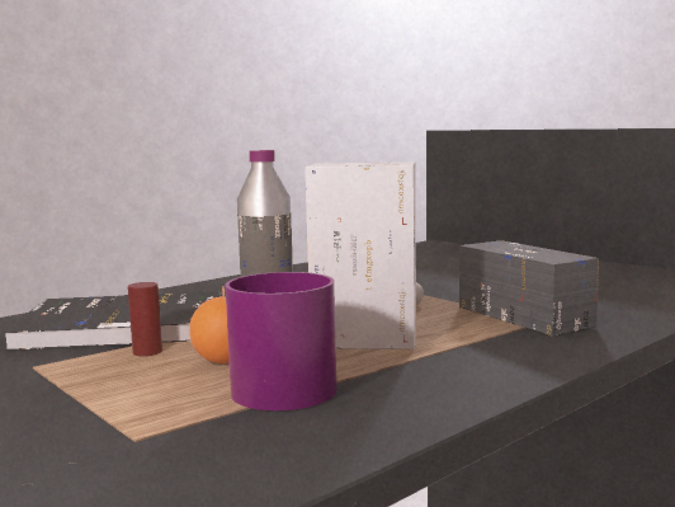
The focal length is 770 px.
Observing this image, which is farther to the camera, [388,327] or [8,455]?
[388,327]

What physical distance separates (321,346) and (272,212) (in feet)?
1.104

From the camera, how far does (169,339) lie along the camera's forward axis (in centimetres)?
77.9

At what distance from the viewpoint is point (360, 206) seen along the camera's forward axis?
0.712 meters

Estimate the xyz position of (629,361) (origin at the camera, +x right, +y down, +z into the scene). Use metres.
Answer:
(0.271, 0.100, 0.701)

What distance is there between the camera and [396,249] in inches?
28.14

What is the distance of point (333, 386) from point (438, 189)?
83.5 centimetres

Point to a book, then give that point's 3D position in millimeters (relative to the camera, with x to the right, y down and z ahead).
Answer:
(99, 322), at (-243, 70, 792)

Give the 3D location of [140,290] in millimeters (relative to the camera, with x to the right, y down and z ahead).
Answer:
(-184, 34, 721)

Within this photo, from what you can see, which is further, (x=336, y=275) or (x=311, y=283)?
(x=336, y=275)

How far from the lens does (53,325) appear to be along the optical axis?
2.563 feet

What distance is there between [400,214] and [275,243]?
0.237 meters

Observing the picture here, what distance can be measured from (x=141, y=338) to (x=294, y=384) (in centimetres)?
21.3

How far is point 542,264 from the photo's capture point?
0.763 meters

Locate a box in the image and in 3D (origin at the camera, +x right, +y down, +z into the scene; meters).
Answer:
(529, 286), at (0.198, 0.034, 0.782)

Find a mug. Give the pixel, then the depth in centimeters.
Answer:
(282,339), 57.4 centimeters

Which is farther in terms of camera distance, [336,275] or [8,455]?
[336,275]

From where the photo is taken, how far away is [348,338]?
2.413 ft

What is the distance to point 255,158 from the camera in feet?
2.964

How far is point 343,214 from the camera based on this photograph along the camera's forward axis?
0.716 meters
